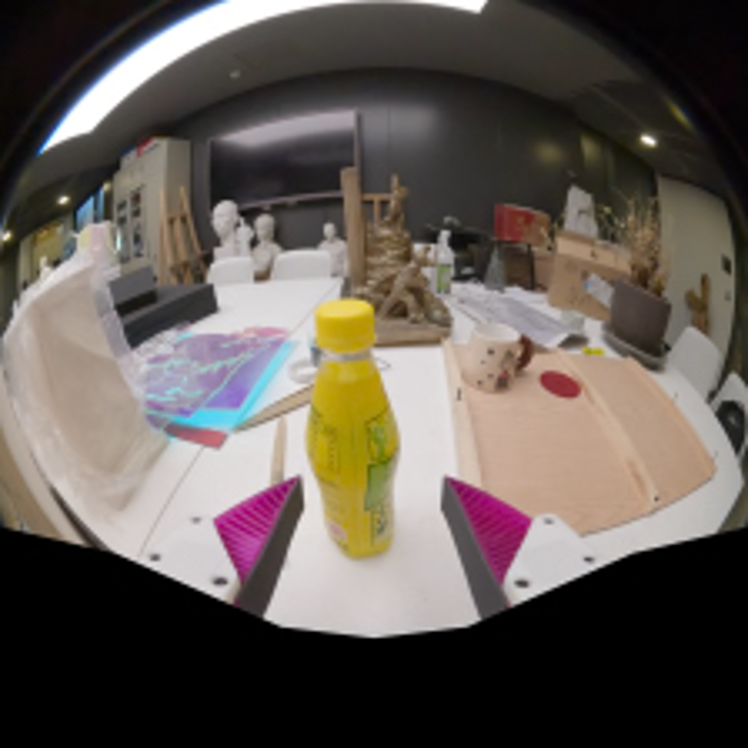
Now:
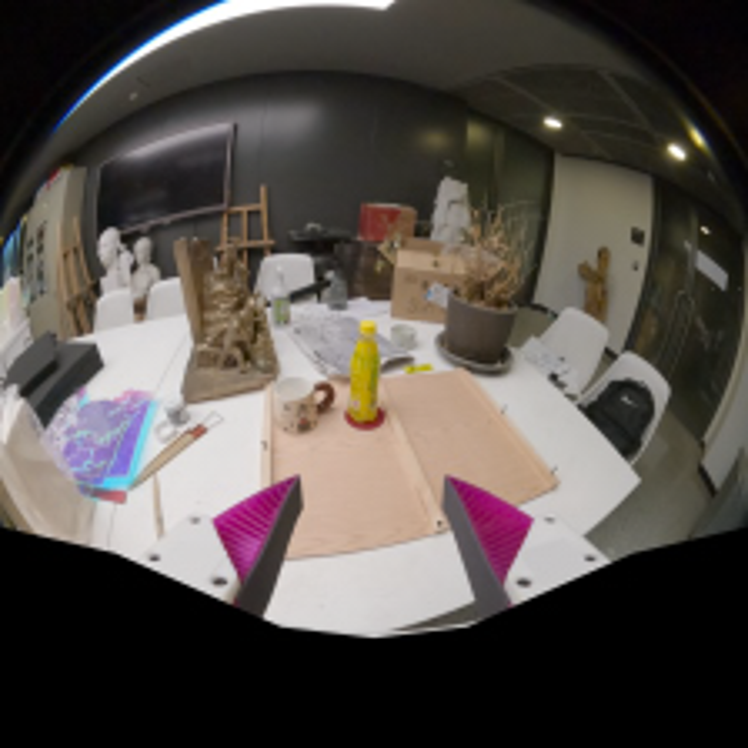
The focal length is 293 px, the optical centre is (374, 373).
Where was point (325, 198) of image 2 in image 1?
[458, 196]
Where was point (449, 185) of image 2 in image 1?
[576, 194]
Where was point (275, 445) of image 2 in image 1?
[470, 400]
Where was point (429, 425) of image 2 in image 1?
[621, 403]
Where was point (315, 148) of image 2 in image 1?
[444, 145]
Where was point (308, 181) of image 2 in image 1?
[441, 178]
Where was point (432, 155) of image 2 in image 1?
[552, 166]
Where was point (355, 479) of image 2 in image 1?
[570, 447]
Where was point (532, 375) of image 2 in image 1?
[681, 377]
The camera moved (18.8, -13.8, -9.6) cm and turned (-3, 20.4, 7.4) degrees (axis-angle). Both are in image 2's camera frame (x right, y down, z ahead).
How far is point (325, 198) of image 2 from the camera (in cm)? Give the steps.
In image 1: (458, 196)
Lens distortion: too large to triangulate
Depth by eye ≈ 225.4 cm
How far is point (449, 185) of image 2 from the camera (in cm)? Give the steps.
In image 1: (576, 194)
Lens distortion: too large to triangulate
Depth by eye ≈ 211.5 cm
